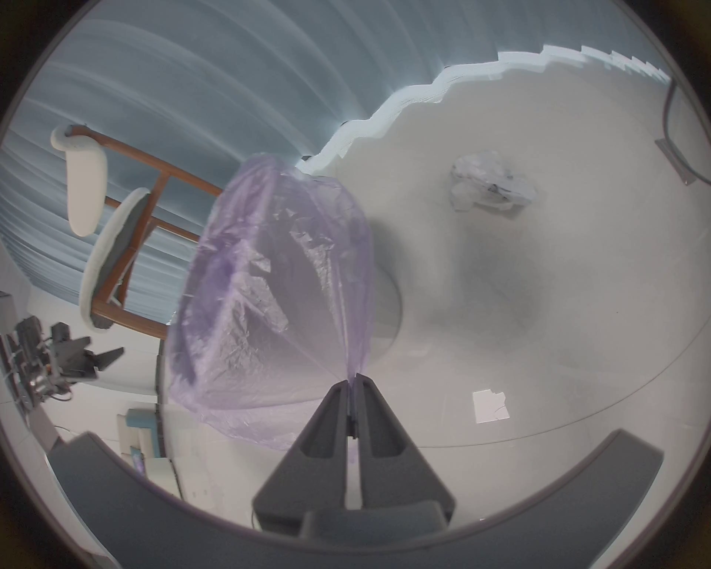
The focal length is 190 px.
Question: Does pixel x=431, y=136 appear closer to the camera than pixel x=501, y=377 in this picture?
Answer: No.

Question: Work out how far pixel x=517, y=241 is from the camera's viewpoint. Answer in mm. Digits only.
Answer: 207

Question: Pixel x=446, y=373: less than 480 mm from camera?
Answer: Yes.

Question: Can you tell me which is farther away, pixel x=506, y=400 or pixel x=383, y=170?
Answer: pixel x=383, y=170

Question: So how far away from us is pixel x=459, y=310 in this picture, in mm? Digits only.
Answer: 233

